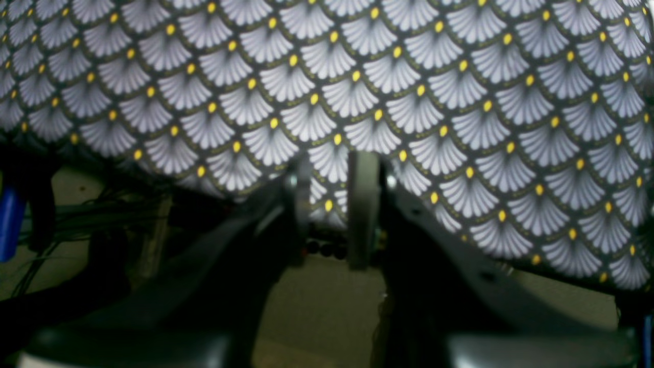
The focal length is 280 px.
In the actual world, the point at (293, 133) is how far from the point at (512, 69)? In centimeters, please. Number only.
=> 13.3
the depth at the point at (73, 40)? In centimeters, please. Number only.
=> 17.1
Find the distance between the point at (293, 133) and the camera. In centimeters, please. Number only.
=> 16.3
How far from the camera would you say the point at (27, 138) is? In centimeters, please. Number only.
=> 17.0
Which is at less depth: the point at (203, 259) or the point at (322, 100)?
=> point at (203, 259)
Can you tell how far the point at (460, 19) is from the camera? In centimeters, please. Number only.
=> 16.3
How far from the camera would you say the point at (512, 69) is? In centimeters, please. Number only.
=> 16.0
